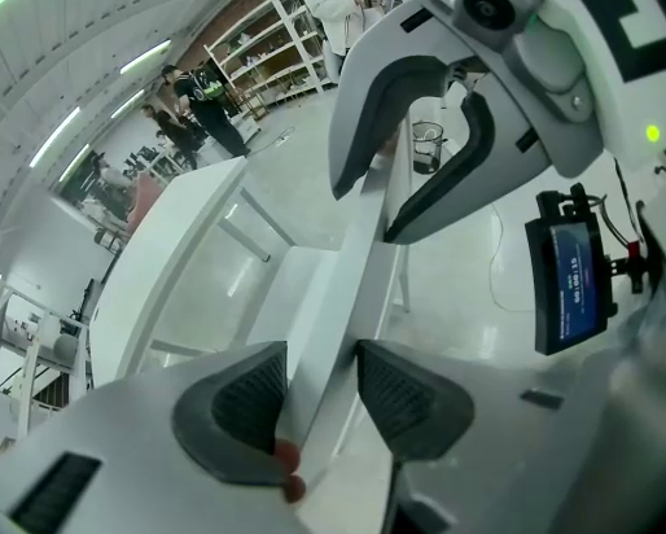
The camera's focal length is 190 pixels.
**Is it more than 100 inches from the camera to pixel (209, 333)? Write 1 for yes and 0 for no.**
0

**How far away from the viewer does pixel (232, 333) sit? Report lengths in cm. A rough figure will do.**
118 centimeters

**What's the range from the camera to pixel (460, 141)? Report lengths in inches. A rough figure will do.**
46 inches

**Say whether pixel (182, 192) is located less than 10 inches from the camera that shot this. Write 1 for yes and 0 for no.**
0

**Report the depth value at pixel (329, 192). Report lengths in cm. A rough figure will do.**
142 centimeters

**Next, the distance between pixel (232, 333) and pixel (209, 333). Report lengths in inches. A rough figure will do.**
10 inches

